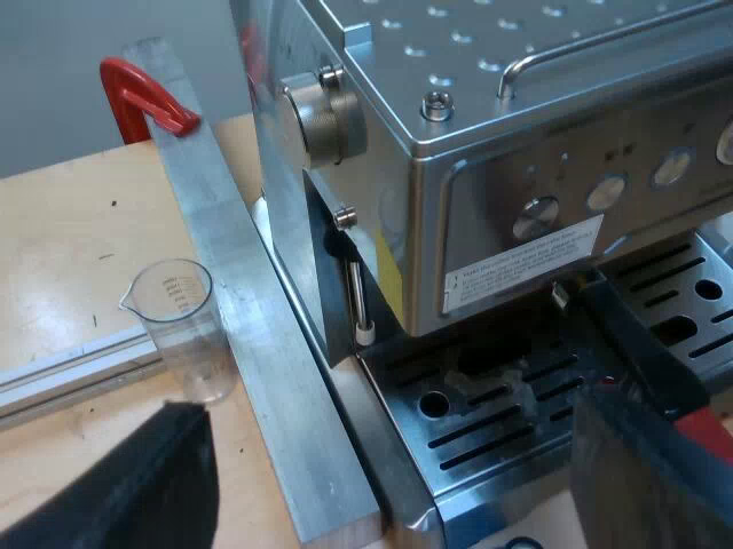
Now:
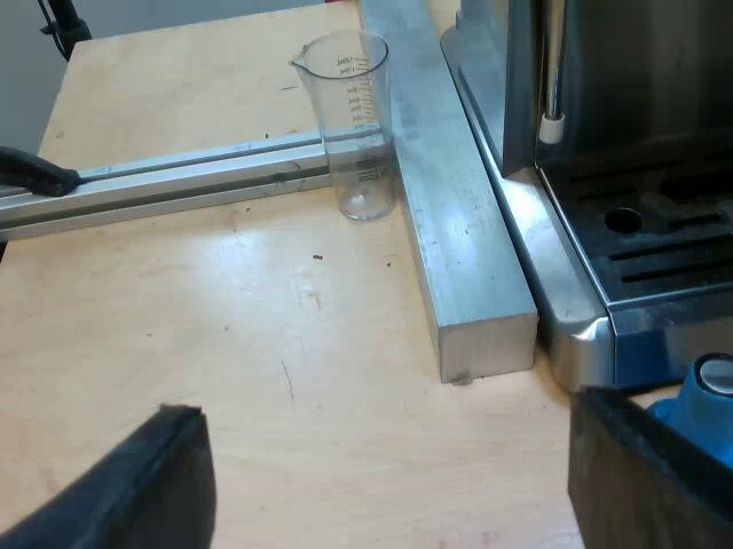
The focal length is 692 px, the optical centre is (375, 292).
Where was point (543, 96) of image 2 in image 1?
[354, 308]
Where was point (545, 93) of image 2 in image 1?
[355, 307]
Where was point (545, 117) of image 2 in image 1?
[358, 327]
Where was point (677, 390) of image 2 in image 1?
[496, 536]
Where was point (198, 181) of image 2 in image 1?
[37, 396]
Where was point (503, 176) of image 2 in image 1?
[330, 366]
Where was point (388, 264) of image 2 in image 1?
[241, 450]
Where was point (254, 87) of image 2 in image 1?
[70, 259]
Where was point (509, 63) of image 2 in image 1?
[321, 295]
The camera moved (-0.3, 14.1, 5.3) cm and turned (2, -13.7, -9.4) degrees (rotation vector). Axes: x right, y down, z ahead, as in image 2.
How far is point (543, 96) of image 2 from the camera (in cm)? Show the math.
Match in image 1: (354, 308)
Lens distortion: small
Without the rotation = (354, 308) rotated by (-2, 13.7, 9.4) degrees = (517, 343)
Disparity in y = 343 - 96 = 247 px
Pixels from centre = 343 - 292 = 51 px
Depth = (focal length * move down - pixels from centre * move ahead) / disparity = (692 * 14.1 - 51 * 5.3) / 247 = (9757.2 - 270.3) / 247 = 9486.9 / 247 = 38.4 cm
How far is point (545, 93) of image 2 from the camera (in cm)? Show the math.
Match in image 1: (355, 307)
Lens distortion: small
Without the rotation = (355, 307) rotated by (-2, 13.7, 9.4) degrees = (518, 342)
Disparity in y = 342 - 93 = 249 px
Pixels from centre = 342 - 292 = 50 px
Depth = (focal length * move down - pixels from centre * move ahead) / disparity = (692 * 14.1 - 50 * 5.3) / 249 = (9757.2 - 265) / 249 = 9492.2 / 249 = 38.1 cm
